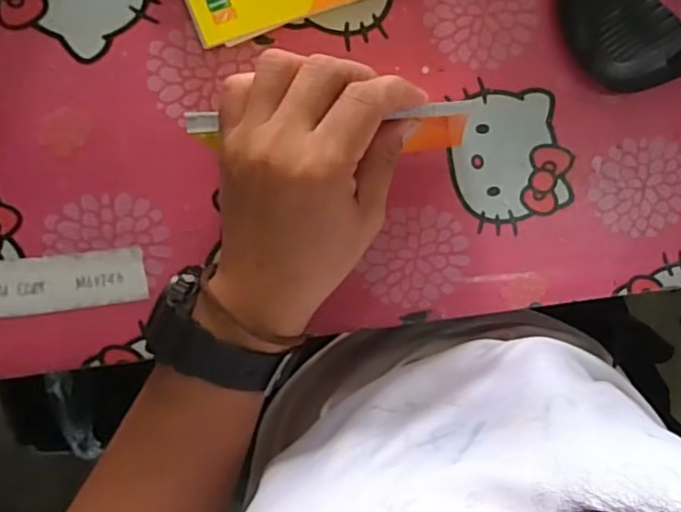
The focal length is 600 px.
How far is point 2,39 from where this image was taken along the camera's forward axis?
38.1 cm

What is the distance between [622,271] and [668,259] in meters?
0.03

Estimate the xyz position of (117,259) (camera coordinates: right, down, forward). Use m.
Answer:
(-0.120, 0.002, 0.385)

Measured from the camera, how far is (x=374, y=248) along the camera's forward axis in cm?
36.9

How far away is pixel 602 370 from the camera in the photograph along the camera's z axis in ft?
1.19

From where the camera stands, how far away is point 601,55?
32.4 cm

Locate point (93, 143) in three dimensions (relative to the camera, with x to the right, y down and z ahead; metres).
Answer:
(-0.131, -0.063, 0.381)

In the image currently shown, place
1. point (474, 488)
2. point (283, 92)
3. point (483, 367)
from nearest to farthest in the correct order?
point (474, 488), point (283, 92), point (483, 367)

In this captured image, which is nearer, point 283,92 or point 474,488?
point 474,488

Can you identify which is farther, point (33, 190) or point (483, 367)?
point (33, 190)

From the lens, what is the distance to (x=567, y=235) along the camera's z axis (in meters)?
0.36

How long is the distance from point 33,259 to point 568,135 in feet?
1.05

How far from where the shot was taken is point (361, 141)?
253mm

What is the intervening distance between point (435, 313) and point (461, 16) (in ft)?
0.59

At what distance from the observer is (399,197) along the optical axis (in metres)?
0.36

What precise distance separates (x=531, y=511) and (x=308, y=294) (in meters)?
0.13

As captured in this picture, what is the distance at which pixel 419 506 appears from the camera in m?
0.23

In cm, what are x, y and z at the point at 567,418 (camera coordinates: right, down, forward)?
(10.0, 7.1, 24.5)

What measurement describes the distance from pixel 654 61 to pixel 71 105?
0.33 m

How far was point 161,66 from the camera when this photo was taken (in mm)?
373

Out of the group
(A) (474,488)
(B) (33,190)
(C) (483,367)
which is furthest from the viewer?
(B) (33,190)

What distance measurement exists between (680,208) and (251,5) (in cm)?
28.3

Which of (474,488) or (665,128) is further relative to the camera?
(665,128)
